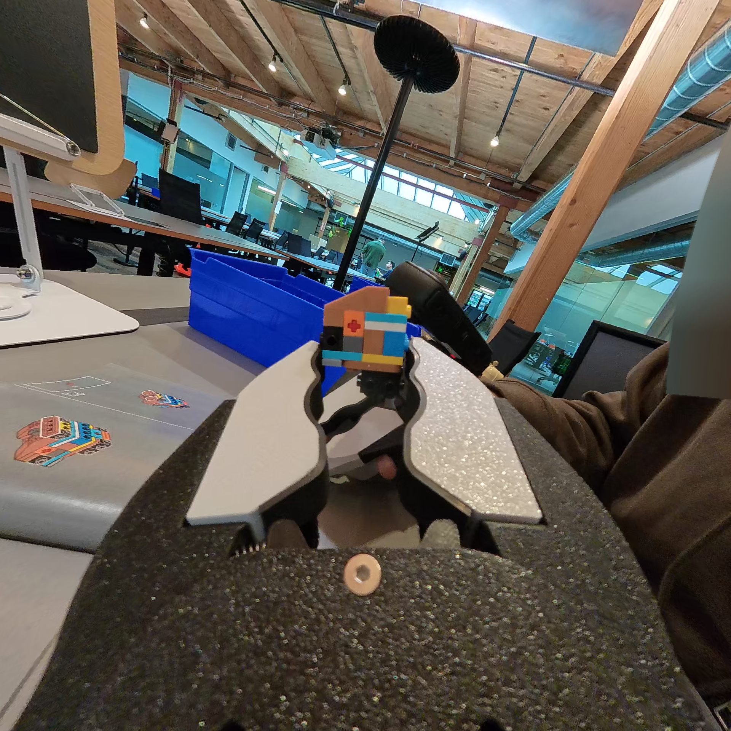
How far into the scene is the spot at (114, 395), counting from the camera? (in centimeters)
Roughly 22.6 cm.
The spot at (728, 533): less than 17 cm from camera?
no
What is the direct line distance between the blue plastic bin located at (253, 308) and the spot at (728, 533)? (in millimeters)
Looks like 464 mm.
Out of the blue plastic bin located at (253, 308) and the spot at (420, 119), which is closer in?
Closer: the blue plastic bin located at (253, 308)
